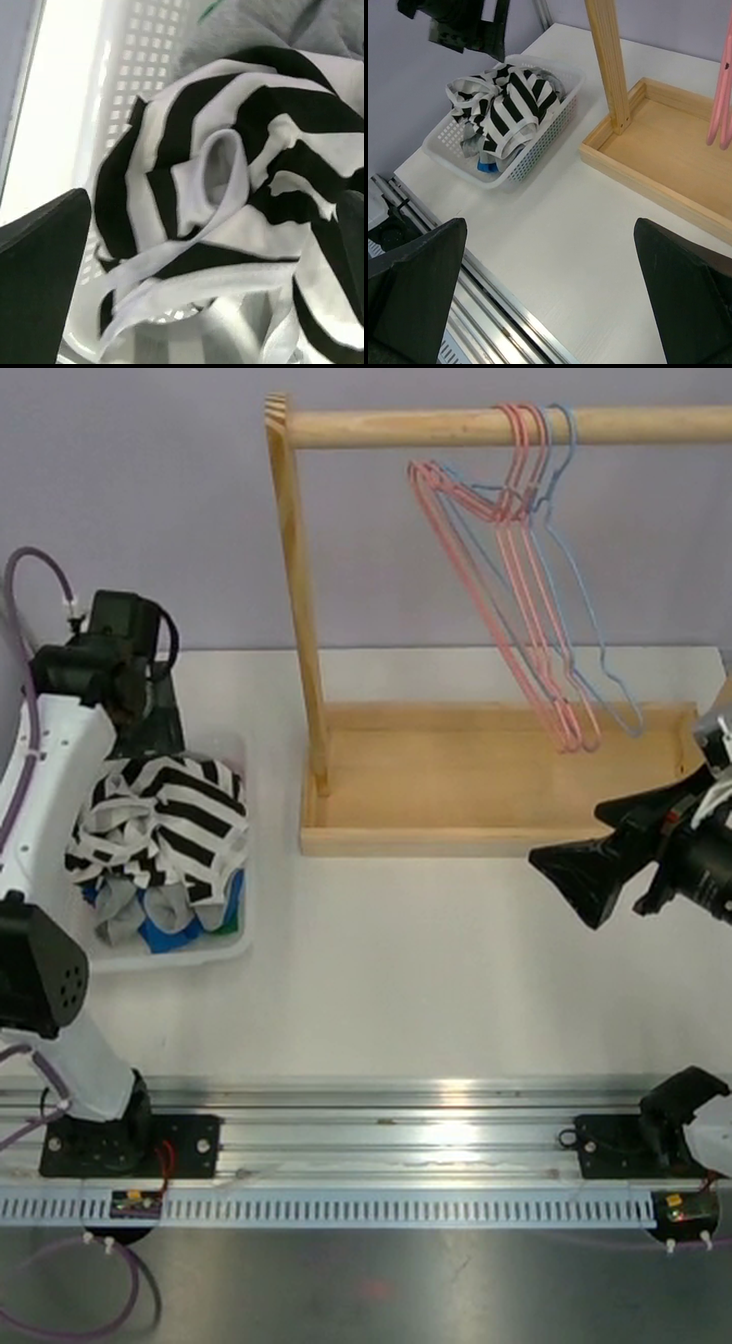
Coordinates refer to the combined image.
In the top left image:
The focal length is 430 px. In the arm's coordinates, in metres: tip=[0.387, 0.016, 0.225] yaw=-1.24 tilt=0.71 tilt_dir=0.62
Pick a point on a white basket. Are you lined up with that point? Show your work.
White basket: pixel (134, 34)
Going straight down, the gripper lands at: (238, 173)
Offset right in the picture ≈ -0.088 m
Offset up in the picture ≈ 0.064 m
Picture right, in the arm's axes = (cos(yaw), sin(yaw)) = (cos(-1.24), sin(-1.24)) = (0.325, -0.946)
Picture up, in the arm's axes = (-sin(yaw), cos(yaw)) = (0.946, 0.325)
Move = offset right × picture right + offset up × picture up = -0.088 × (0.325, -0.946) + 0.064 × (0.946, 0.325) = (0.032, 0.104) m
New position = tip + move = (0.387, 0.016) + (0.032, 0.104) = (0.419, 0.120) m
Length of the move = √(0.032² + 0.104²) = 0.109 m
Lined up (within 0.02 m)? 0.109 ≥ 0.02, so no
